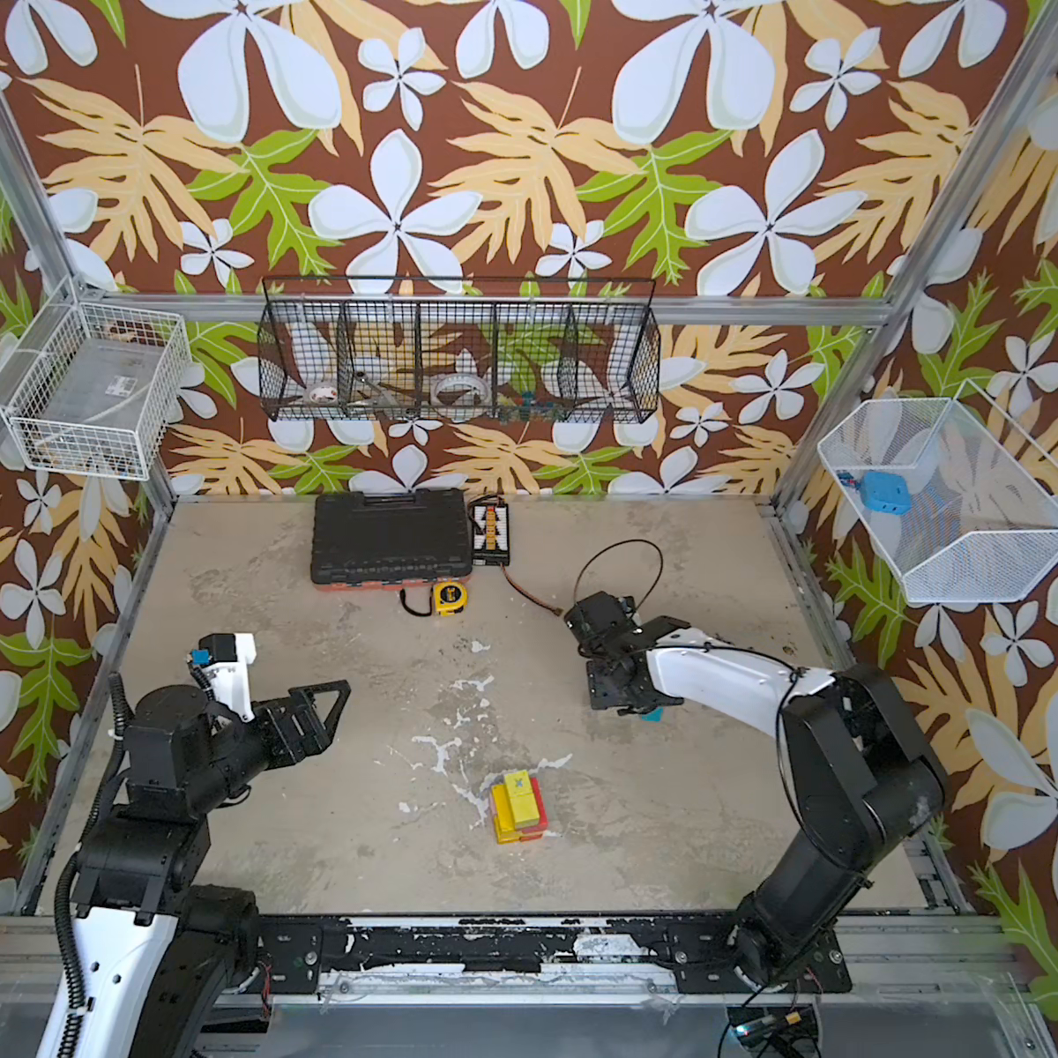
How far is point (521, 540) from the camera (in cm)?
117.1
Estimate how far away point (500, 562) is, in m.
1.12
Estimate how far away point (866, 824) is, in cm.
46.6
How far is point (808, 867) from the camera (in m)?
0.56
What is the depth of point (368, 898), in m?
0.81
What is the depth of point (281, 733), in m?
0.61
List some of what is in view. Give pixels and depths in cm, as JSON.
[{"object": "blue object in basket", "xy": [882, 492], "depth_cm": 87.0}, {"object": "yellow tape measure", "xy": [450, 596], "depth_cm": 105.8}, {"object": "black tool case", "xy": [392, 537], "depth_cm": 113.3}, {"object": "black battery holder box", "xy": [490, 522], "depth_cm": 116.8}, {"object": "white mesh basket", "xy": [932, 488], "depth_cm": 88.3}, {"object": "black wire basket", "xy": [553, 349], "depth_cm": 98.2}]
